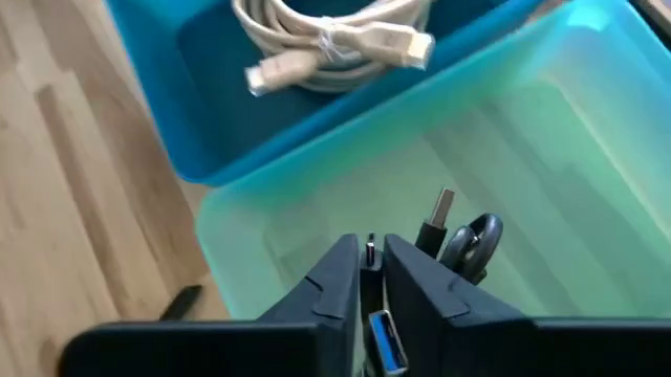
- Is the blue bin at pixel (226,130) sitting left or right of the small silvery USB port at pixel (394,355) in the photo? Return JSON.
- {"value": "left"}
- Hey, the gripper's getting a bit close to the teal bin at pixel (532,130) — which way should it scoot sideways to back off? Return JSON.
- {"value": "left"}
- Destination is the teal bin at pixel (532,130). Moving the small silvery USB port at pixel (394,355) there: closer to the camera or farther from the camera? Return JSON.
- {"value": "farther"}
